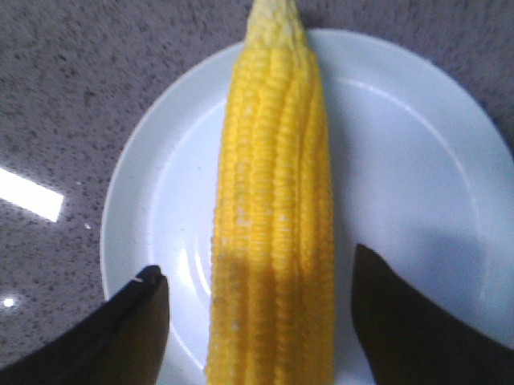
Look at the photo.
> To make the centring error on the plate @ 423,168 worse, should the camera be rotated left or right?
left
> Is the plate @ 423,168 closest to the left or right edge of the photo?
right
